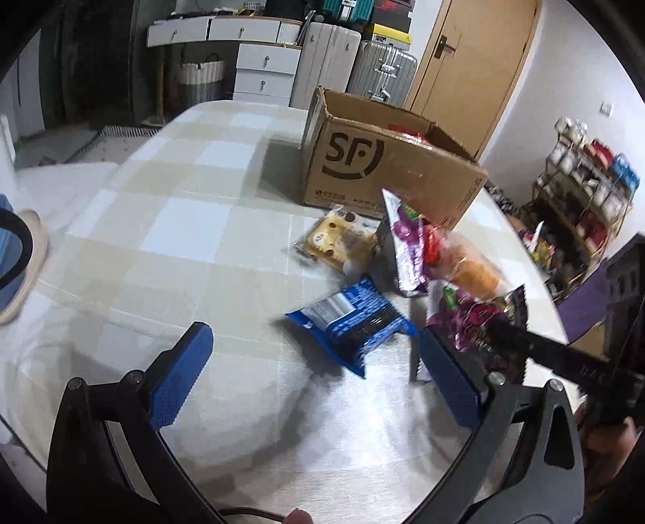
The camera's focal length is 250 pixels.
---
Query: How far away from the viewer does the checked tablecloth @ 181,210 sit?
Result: 24.1 cm
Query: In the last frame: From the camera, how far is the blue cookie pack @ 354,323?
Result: 16.7 cm
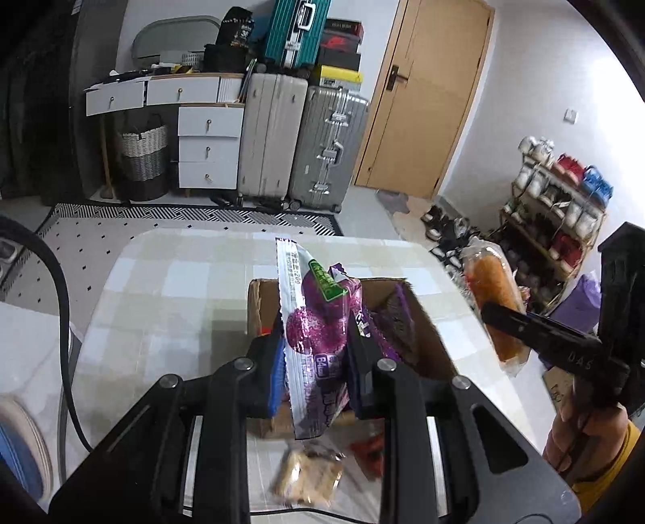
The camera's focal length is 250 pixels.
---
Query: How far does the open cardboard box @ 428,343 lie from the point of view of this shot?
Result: 32.9 cm
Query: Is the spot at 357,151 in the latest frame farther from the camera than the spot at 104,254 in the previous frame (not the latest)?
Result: yes
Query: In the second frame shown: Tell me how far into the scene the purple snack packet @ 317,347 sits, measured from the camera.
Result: 10.1 cm
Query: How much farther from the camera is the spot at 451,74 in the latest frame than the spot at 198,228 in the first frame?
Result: 153.7 cm
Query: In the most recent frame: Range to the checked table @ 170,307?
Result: 38.6 cm
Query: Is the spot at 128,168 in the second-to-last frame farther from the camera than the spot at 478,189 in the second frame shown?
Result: no
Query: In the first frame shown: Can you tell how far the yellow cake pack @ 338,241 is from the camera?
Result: 23.7 cm
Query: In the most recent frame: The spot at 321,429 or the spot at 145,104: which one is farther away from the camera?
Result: the spot at 145,104
